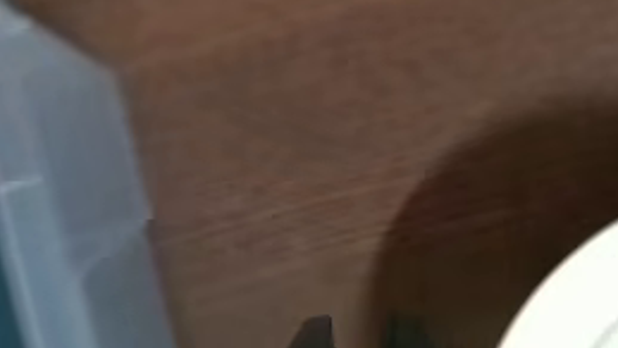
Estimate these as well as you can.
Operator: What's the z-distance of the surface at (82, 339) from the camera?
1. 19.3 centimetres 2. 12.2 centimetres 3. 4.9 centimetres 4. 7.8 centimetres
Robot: 1
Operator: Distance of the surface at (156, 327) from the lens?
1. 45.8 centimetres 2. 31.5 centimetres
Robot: 2
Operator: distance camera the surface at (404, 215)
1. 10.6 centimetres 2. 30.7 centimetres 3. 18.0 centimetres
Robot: 2
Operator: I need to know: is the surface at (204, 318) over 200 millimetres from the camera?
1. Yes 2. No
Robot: 1
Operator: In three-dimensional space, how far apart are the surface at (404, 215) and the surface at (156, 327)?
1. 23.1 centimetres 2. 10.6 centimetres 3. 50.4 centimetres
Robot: 2
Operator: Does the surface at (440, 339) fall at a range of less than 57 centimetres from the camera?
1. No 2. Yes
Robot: 2
